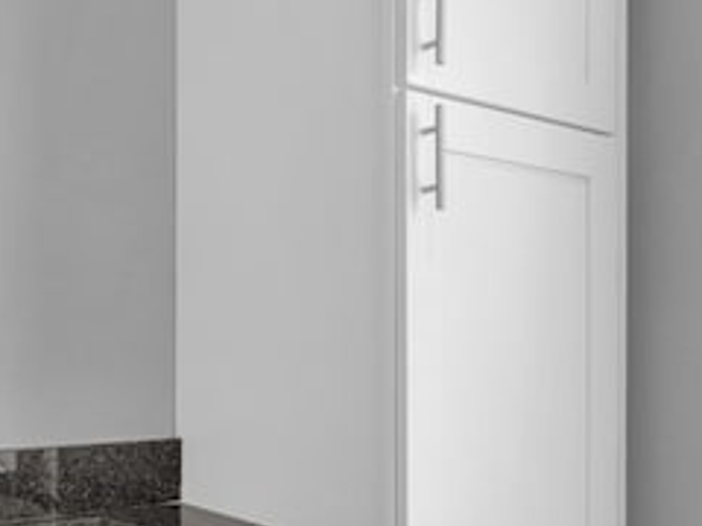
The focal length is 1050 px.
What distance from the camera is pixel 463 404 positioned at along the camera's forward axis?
136 cm

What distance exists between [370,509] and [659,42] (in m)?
0.91

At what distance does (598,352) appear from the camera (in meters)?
1.61

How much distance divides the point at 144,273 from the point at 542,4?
73 centimetres

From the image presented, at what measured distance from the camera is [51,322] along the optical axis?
1590 millimetres

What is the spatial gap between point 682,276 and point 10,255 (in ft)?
3.38

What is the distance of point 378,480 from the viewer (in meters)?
1.30

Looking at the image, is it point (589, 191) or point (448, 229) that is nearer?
point (448, 229)

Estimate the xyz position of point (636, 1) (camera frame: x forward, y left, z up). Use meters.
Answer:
(1.76, -0.47, 0.43)

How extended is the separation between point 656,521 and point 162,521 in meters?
0.78

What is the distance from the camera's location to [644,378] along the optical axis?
1690 mm

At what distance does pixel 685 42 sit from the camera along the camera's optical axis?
66.0 inches

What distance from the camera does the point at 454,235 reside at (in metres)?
1.36

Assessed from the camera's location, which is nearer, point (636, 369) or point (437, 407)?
point (437, 407)

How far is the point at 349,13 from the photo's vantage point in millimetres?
1391

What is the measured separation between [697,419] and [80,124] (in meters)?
1.06

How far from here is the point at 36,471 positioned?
1536mm

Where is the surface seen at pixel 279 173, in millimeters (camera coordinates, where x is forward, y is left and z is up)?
(1506, 101, 124)

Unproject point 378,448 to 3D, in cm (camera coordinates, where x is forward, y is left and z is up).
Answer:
(131, -4, -24)

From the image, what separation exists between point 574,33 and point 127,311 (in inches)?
31.8

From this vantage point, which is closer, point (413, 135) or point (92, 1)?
point (413, 135)
